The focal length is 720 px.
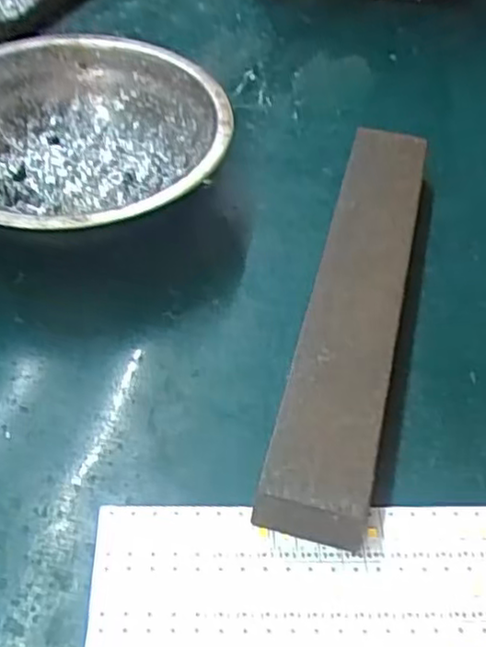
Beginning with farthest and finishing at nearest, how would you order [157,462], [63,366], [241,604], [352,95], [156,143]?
[352,95] → [156,143] → [63,366] → [157,462] → [241,604]

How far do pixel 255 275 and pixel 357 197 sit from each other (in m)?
0.052

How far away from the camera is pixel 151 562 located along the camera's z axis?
20.4 cm

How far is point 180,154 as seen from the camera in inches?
12.60

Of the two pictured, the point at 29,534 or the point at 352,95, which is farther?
the point at 352,95

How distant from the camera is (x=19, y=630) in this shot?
191 mm

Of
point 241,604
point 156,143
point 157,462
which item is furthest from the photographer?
point 156,143

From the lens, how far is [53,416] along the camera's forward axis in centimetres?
23.8

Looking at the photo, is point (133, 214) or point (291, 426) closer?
point (291, 426)

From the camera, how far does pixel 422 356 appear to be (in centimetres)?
26.4

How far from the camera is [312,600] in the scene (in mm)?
199

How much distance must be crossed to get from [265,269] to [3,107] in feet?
0.469

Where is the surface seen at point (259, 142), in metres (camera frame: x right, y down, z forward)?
(0.008, -0.087, 0.350)

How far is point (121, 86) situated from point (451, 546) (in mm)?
244

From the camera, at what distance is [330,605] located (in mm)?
199

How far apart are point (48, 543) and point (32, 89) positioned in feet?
0.704

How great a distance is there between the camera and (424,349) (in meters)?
0.266

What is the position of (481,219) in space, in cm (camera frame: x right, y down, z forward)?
(10.3, -4.5, 31.8)

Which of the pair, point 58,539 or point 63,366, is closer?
point 58,539

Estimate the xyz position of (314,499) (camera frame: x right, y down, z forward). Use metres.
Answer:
(0.020, 0.049, 0.200)

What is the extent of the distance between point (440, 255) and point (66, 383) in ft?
0.516

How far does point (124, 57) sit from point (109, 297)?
12.4 cm

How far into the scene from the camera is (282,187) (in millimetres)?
328
